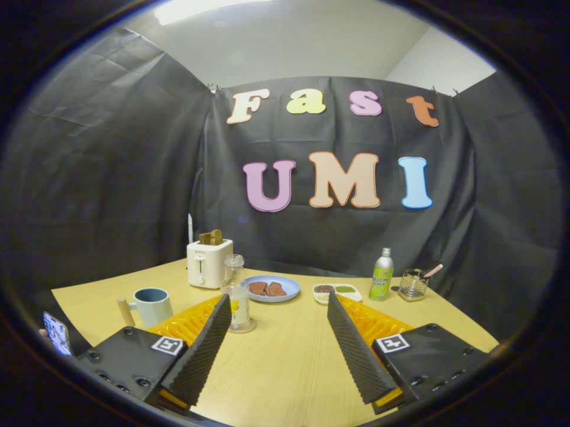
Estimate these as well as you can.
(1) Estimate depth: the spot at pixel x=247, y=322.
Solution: 366 millimeters.
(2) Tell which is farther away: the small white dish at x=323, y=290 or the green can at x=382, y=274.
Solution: The small white dish.
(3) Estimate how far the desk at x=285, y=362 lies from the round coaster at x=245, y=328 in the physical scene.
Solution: 137 millimeters.
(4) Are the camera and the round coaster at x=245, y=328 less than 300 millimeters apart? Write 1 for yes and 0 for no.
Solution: 0
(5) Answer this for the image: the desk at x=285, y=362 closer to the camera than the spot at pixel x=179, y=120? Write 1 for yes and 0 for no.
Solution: 1
